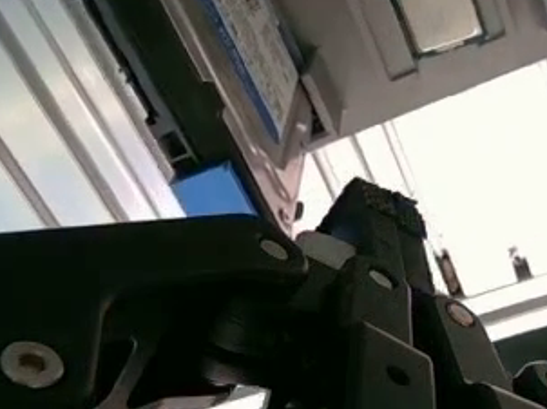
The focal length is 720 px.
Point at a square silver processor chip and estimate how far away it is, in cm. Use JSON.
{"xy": [437, 6], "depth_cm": 32.0}
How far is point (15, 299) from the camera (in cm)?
8.2
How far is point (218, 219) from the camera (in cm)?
11.6
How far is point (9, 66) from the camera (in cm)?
36.0
